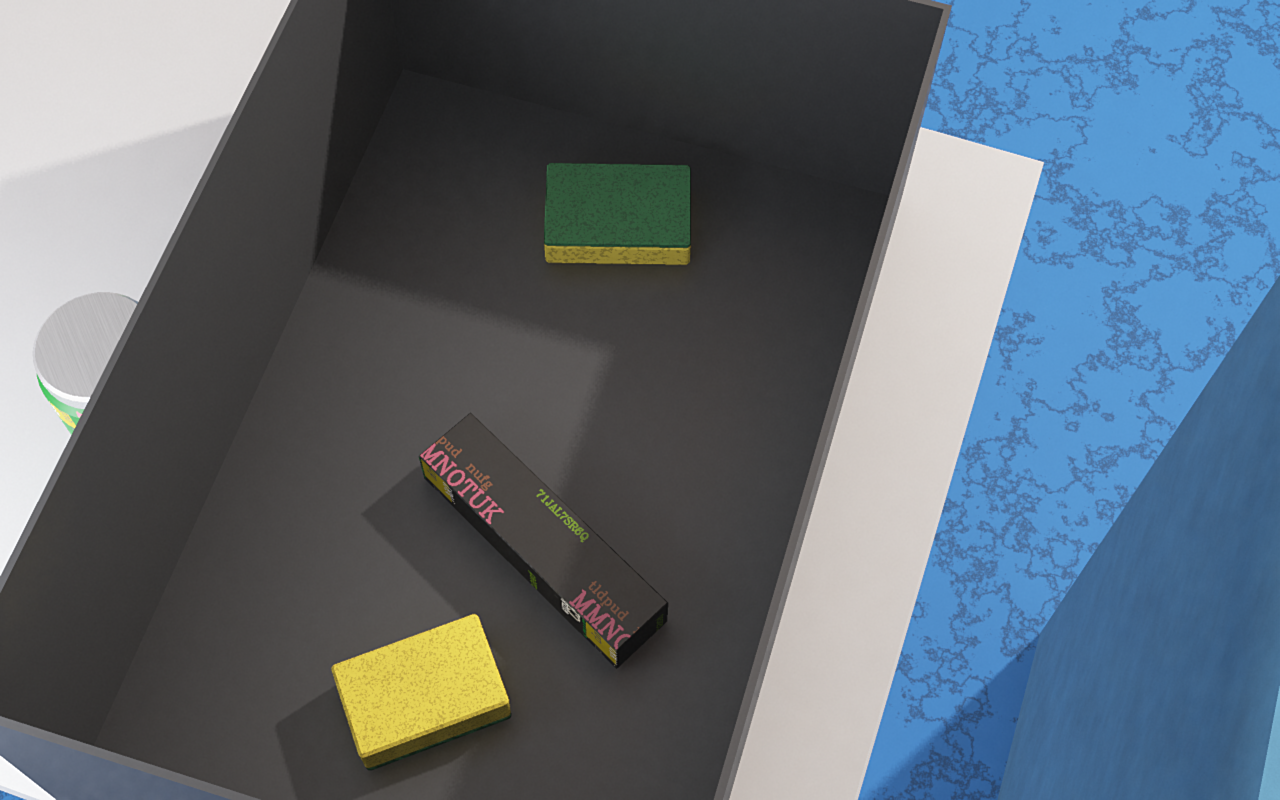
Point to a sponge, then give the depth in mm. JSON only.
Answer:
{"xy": [617, 213], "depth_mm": 1240}

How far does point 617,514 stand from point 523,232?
0.770ft

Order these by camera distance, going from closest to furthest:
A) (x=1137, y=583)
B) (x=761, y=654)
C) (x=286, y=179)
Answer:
(x=761, y=654), (x=286, y=179), (x=1137, y=583)

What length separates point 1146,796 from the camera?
4.038ft

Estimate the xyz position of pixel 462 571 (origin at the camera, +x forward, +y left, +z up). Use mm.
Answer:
(1149, 118, -114)

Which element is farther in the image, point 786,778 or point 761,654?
point 786,778

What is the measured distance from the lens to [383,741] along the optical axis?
3.483 feet

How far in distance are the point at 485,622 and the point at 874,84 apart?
1.471 feet

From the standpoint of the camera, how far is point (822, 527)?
116.8 cm

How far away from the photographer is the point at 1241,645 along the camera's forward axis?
1.09 metres

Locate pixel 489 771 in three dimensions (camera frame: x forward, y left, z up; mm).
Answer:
(1090, 95, -235)

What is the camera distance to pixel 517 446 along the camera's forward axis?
119.0cm

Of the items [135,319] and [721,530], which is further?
[721,530]

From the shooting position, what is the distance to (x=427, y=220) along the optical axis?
50.04 inches

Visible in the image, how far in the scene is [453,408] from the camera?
120.3cm

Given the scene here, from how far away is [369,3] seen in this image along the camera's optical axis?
121.7 cm

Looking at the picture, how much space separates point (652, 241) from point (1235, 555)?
0.46 m

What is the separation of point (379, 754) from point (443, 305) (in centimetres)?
33.6
